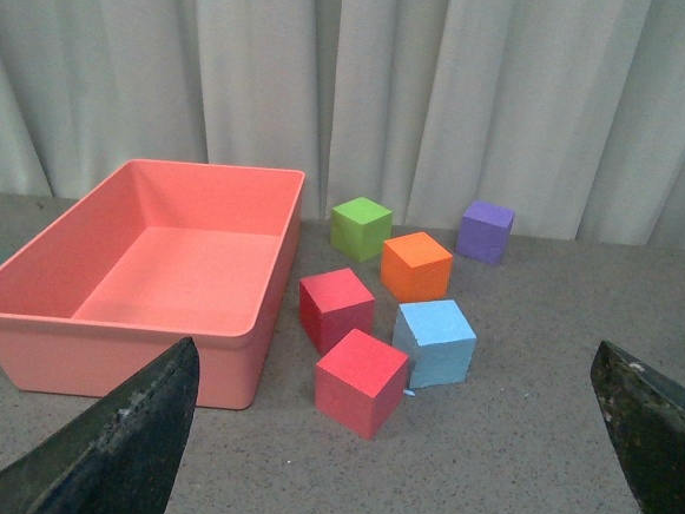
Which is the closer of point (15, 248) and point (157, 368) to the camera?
point (157, 368)

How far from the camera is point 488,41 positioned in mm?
593

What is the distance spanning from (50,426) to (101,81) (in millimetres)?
502

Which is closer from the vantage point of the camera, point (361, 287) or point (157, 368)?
point (157, 368)

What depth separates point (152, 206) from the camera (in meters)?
0.683

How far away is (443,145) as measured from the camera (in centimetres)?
67.0

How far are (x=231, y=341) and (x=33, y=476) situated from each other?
0.309 metres

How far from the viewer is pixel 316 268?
24.91 inches

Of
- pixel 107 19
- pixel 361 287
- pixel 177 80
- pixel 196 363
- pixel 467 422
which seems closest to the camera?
pixel 196 363

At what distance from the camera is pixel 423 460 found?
39.2 centimetres

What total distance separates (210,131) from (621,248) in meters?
0.649

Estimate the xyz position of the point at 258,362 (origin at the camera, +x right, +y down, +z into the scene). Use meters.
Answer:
(-0.077, 0.097, 0.432)

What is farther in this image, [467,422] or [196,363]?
[467,422]

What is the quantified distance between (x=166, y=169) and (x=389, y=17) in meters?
0.355

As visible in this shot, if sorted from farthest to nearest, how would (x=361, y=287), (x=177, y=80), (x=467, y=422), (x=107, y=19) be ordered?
(x=177, y=80) > (x=107, y=19) > (x=361, y=287) > (x=467, y=422)

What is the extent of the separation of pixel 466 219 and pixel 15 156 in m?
0.693

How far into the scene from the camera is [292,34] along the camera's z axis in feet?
2.010

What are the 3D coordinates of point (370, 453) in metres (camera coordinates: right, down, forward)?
(0.024, 0.167, 0.395)

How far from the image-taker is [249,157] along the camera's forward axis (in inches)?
28.22

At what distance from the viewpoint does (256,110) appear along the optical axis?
2.212 feet

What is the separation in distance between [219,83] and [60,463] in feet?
2.207

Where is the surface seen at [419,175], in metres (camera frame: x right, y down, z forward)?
(0.114, -0.121, 0.700)

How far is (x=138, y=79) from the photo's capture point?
0.654m
